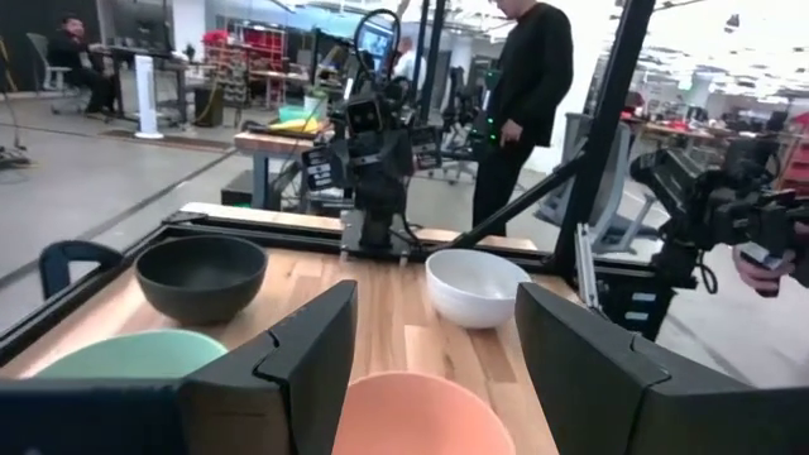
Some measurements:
Query: Figure out whether the mint green bowl at pixel (x=158, y=354) lies left or right of the hand.
Result: I'm going with left.
Query: How far away from the viewer does the peach bowl at pixel (x=413, y=415) sit? Report lengths in m.
Result: 0.362 metres, roughly.
Query: Give the two-axis move, ignoring depth, that centers the gripper on the peach bowl at pixel (x=413, y=415). Report lengths in m.
Result: I'd say 0.005 metres left and 0.221 metres down.
Query: If I want the jaws centered on the mint green bowl at pixel (x=158, y=354) vertically in the wrist view, how far up or down do I go? Report lengths in m.
Result: Jog 0.176 metres down.
